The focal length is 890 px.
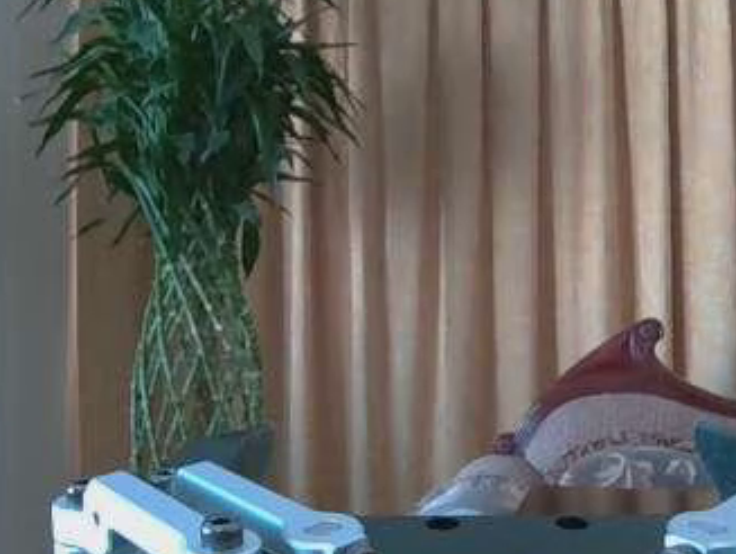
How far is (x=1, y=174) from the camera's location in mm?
2598

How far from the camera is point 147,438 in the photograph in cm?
200.9

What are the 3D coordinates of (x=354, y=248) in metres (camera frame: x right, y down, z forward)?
(-0.036, -0.085, 2.627)

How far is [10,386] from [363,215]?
1.119 meters

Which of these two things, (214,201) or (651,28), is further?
(651,28)

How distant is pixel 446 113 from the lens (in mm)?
2565

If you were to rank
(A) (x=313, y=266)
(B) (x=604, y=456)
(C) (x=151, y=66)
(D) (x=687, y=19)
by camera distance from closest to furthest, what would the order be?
1. (B) (x=604, y=456)
2. (C) (x=151, y=66)
3. (D) (x=687, y=19)
4. (A) (x=313, y=266)

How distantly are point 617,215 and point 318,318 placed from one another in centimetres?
92.8

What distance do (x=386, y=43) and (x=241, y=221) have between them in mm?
855

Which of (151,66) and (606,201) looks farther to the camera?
(606,201)

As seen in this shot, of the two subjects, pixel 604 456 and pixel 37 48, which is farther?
pixel 37 48

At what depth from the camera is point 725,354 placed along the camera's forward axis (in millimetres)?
2310

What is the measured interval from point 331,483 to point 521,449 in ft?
2.868

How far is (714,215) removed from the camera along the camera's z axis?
91.51 inches

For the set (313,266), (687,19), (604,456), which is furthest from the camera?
(313,266)

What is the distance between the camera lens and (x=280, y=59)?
1.997 metres

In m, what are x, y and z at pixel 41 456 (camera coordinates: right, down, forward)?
(-0.967, 0.530, 2.754)

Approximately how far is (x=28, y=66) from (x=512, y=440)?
180.1 cm

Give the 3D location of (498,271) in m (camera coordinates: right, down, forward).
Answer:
(0.376, -0.018, 2.529)

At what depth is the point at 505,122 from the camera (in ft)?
8.255

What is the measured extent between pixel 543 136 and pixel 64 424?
5.614 feet

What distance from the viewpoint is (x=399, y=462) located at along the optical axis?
262.1 cm

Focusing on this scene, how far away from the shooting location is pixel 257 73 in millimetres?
1816
